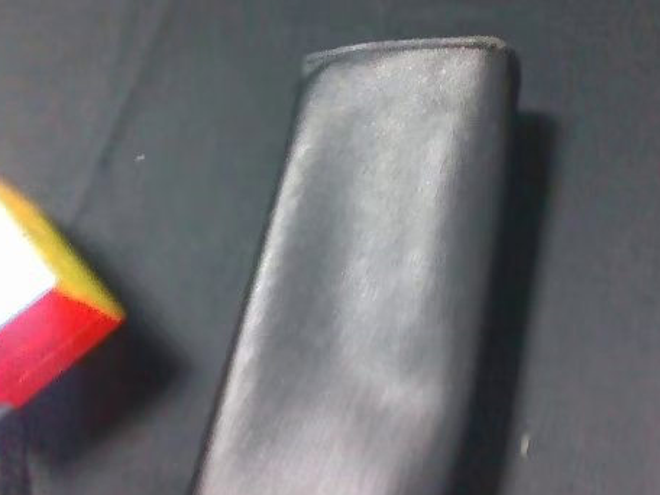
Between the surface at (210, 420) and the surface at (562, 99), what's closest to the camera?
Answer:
the surface at (210, 420)
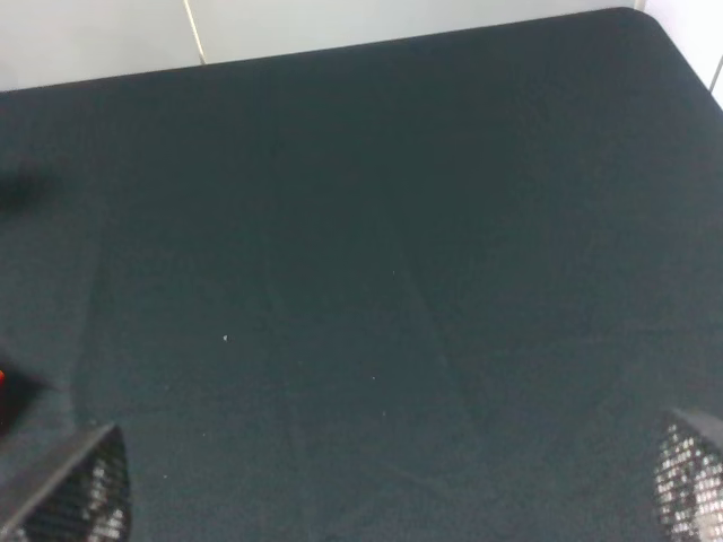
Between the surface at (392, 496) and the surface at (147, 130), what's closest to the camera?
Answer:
the surface at (392, 496)
